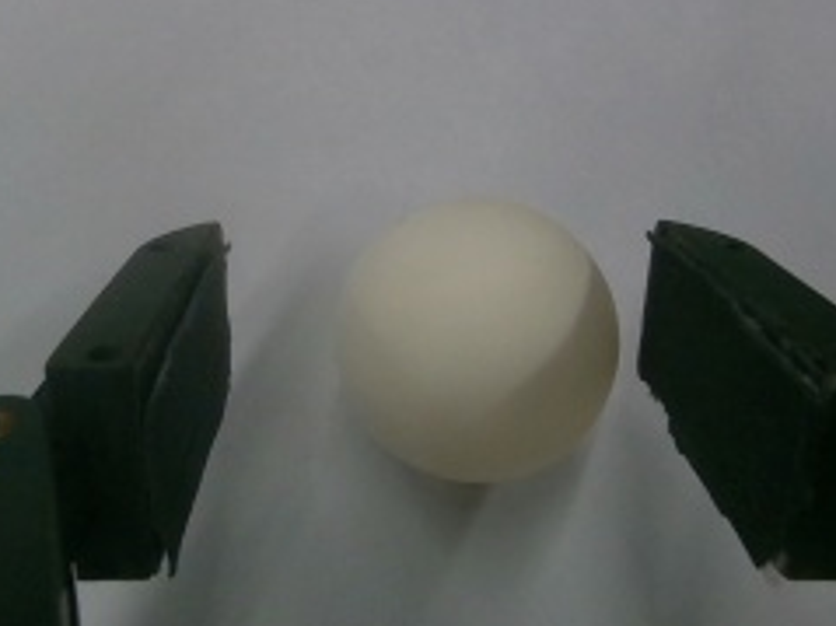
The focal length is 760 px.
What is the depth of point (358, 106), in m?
0.162
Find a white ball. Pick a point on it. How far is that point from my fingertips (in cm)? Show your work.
Where the fingertips would meet: at (425, 281), depth ≈ 11.4 cm
White ball: at (477, 340), depth ≈ 8.1 cm
Ahead = object depth - fingertip depth = 8.1 - 11.4 = -3.3 cm
Right of the fingertips ≈ 0.3 cm
Down from the fingertips ≈ 0.4 cm
Total distance = √(ahead² + right² + down²) = √((-3.3)² + 0.3² + 0.4²) = 3.3 cm
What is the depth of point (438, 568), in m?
0.111
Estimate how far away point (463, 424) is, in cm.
8.3
